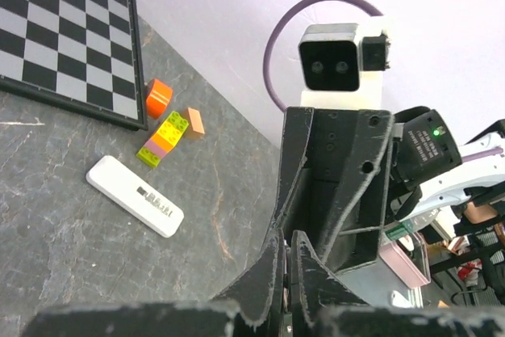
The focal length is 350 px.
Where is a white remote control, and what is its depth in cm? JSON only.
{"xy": [110, 175], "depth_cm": 43.9}
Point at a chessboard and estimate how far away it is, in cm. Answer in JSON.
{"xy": [48, 48], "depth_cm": 45.3}
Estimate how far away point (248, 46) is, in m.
0.706
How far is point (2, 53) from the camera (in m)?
0.404
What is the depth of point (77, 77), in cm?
46.6
